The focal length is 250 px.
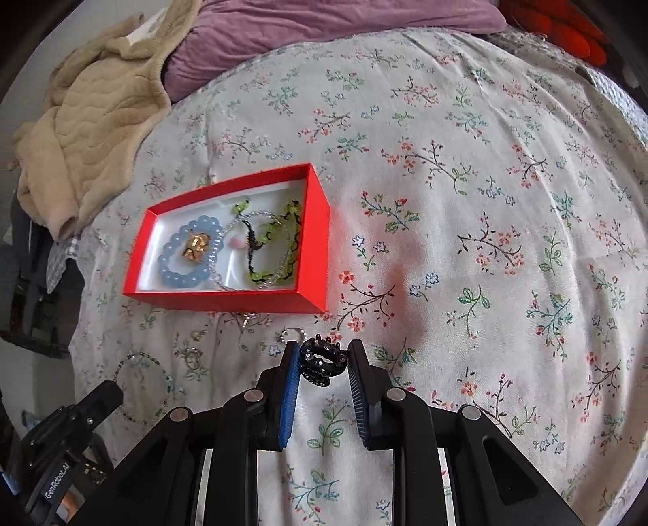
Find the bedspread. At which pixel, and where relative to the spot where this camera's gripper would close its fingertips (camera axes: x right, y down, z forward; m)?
(466, 202), offset (0.113, -0.103, 0.042)

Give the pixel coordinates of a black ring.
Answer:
(323, 361)

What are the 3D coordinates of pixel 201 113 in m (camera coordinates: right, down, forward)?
(-0.186, -0.257, 0.276)

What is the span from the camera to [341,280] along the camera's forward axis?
0.186 m

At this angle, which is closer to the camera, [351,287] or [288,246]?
[288,246]

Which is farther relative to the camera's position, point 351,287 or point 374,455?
point 351,287

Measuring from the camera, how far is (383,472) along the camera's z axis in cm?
12.9

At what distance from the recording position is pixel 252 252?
0.560ft

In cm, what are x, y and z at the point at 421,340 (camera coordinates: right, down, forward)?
(6.1, 3.5, 14.8)

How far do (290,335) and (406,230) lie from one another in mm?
117

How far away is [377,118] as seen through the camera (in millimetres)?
221

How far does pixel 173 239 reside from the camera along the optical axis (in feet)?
0.631

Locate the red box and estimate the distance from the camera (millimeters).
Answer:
(312, 227), 156 millimeters

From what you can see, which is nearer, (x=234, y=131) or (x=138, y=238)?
(x=138, y=238)

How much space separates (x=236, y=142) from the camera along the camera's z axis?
25.6 centimetres

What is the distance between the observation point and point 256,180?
0.175 m

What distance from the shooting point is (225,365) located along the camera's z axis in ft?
0.613

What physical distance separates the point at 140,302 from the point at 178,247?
115 mm

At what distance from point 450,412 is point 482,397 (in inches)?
3.19

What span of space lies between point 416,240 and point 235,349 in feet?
0.536
